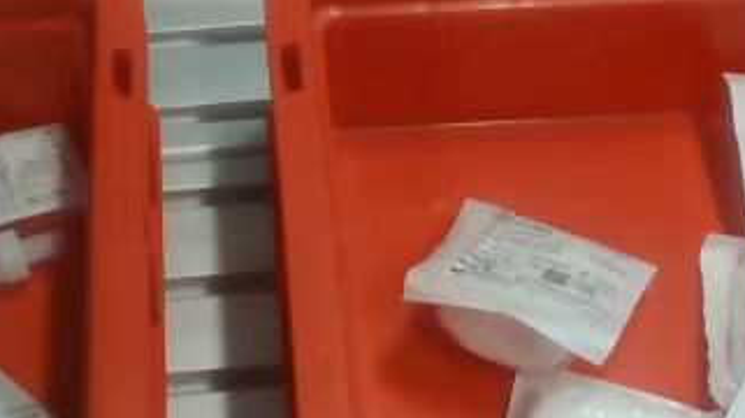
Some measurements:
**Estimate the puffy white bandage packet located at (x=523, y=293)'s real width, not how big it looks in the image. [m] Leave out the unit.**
0.068

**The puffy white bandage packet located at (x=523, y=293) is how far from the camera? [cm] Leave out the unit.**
45.7

